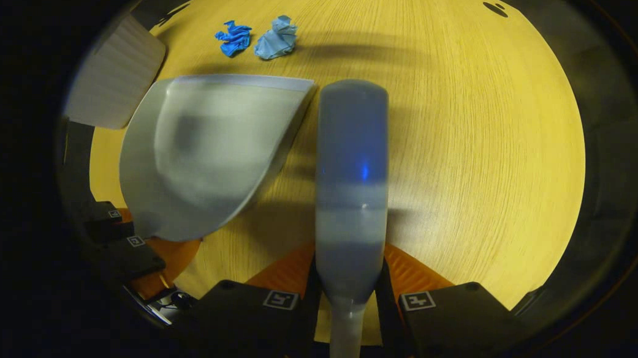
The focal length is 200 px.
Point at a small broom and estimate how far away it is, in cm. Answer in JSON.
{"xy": [352, 182], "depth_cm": 8.9}
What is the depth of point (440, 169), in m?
0.143
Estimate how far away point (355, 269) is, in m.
0.090
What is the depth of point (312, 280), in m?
0.088
